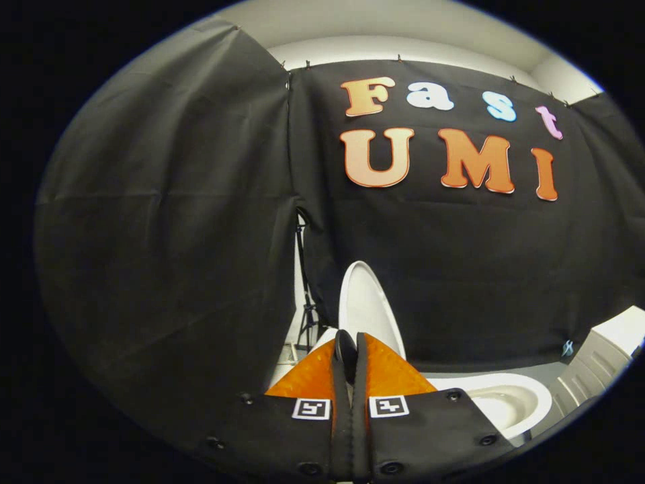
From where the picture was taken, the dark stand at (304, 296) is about 126.8 cm away.
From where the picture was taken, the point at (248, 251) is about 85.8 cm away.
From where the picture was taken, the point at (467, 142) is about 76.3 cm away.
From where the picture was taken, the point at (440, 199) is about 89.7 cm away.
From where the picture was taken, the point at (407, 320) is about 109.2 cm away.
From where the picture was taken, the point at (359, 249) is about 112.6 cm away.
